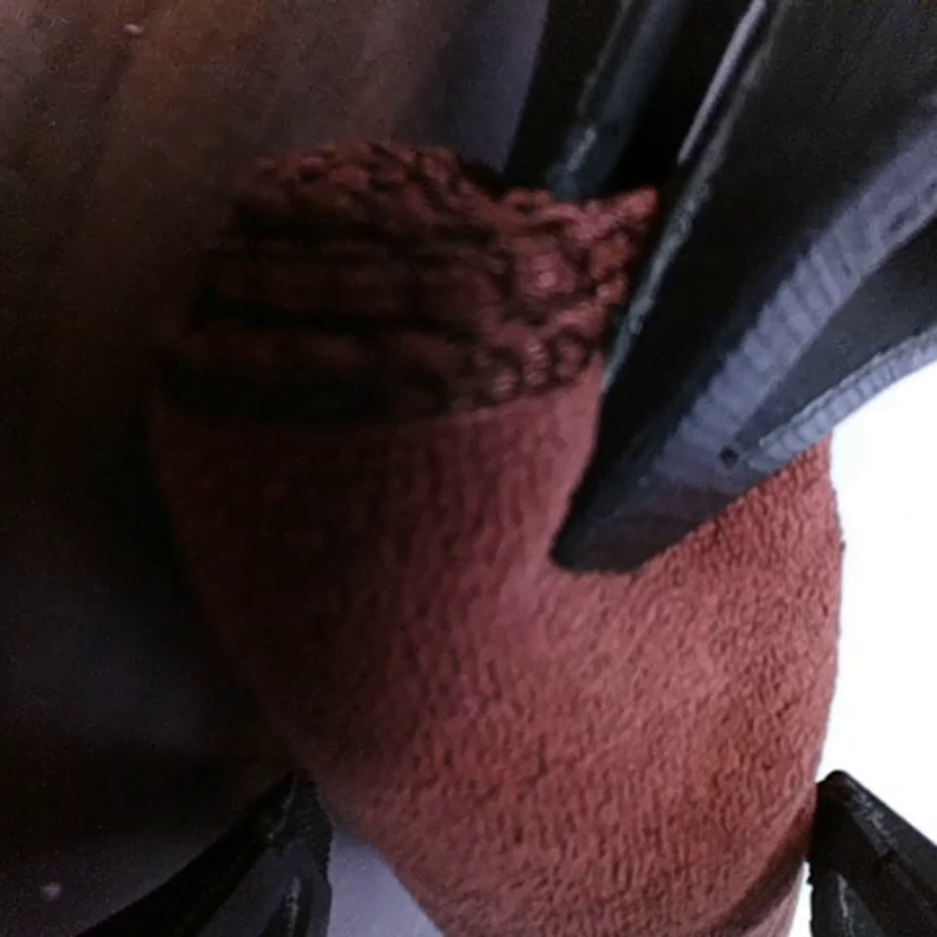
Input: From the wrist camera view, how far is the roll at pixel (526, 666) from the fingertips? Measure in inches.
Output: 2.1 inches
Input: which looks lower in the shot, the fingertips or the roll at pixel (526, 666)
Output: the fingertips
